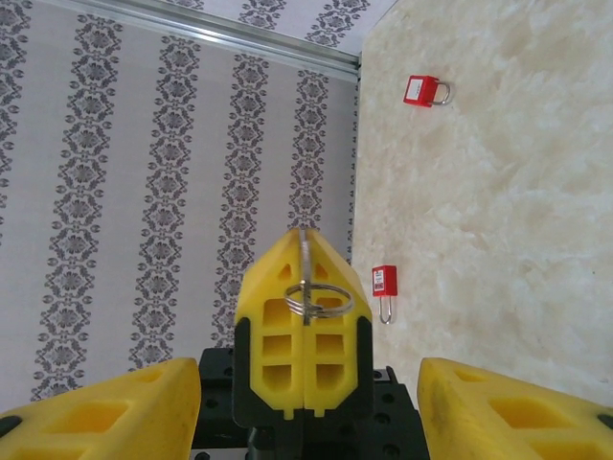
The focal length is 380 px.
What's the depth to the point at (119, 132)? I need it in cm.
Roughly 65.6 centimeters from the viewpoint.
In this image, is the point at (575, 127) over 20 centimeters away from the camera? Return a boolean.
true
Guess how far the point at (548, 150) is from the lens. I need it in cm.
Close to 35.1 centimeters.
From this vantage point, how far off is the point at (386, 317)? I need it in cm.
58.0 centimeters from the camera.
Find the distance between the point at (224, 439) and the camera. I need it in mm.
The point at (224, 439) sits about 156 millimeters away.
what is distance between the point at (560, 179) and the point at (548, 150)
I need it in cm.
They're about 3.3 centimeters apart.
